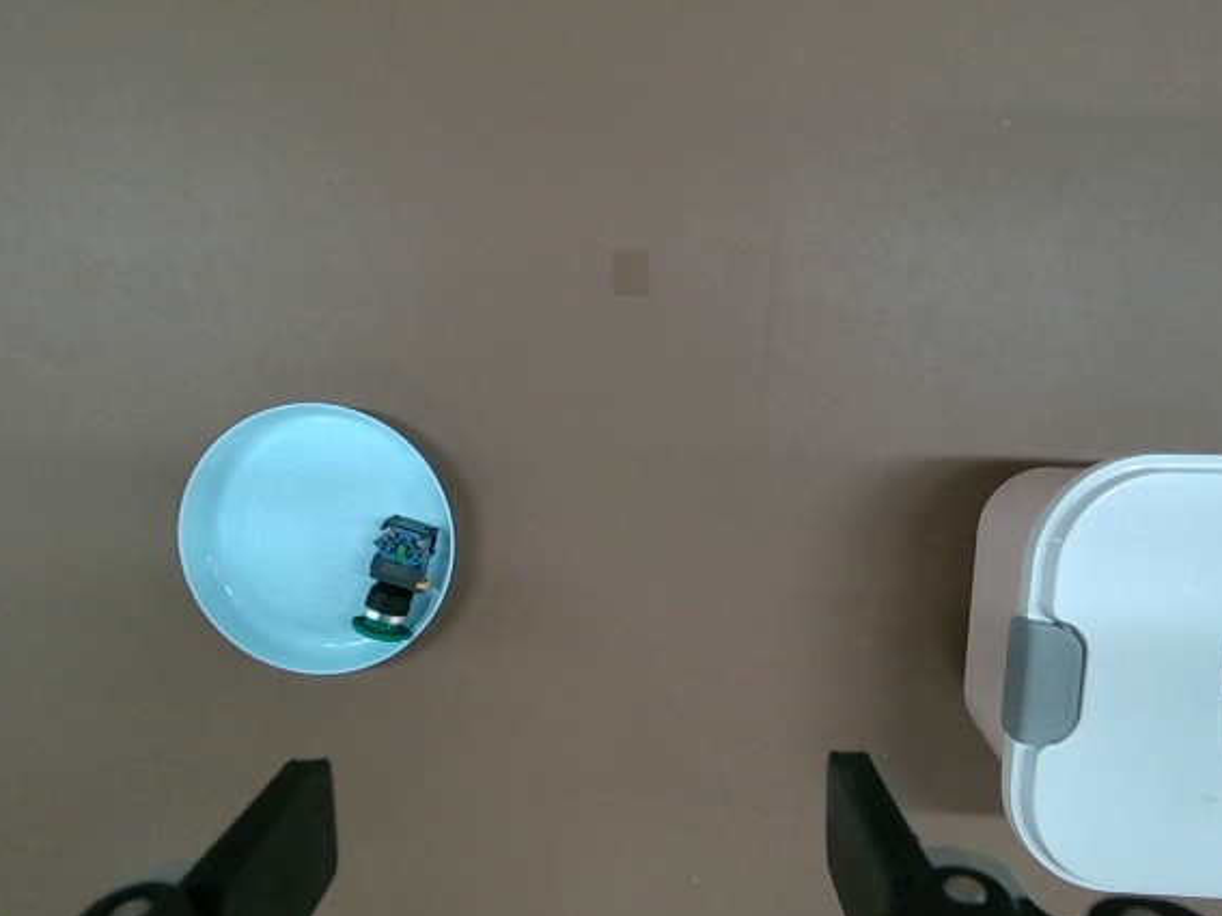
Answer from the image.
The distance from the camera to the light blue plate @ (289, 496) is 57 cm.
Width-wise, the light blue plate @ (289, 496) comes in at 18 cm.
